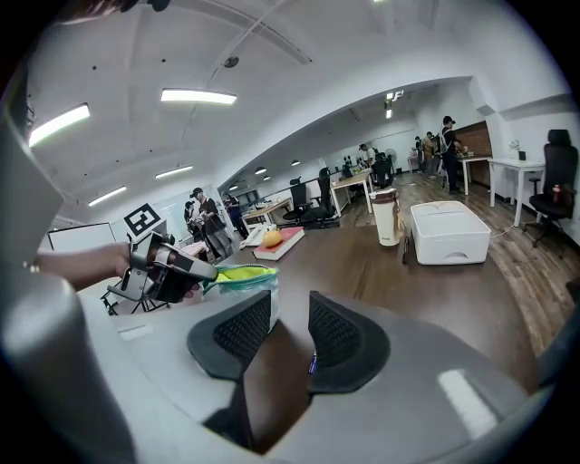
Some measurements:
Can you tell how far the spot at <342, 219> is from the camera?
1. 0.62 metres
2. 2.91 metres
3. 6.28 metres
4. 1.35 metres
2

In terms of depth, which comes first from the camera: the spot at <252, 157> or the spot at <376, 218>?
1. the spot at <252, 157>
2. the spot at <376, 218>
2

Please estimate how far the spot at <369, 181> lies from the spot at <339, 156>.
1. 2.43 metres
2. 4.27 metres
1

Find the distance between the spot at <342, 219> and the spot at <376, 218>.
1. 5.18 metres
2. 2.64 metres
2

Estimate the camera's range to the spot at <381, 216>.
1. 0.66 metres
2. 1.16 metres
3. 0.38 metres
3

What distance is the spot at <369, 181> from the camera at?
1. 0.69 metres
2. 0.32 metres
3. 3.29 metres
4. 1.51 metres
3

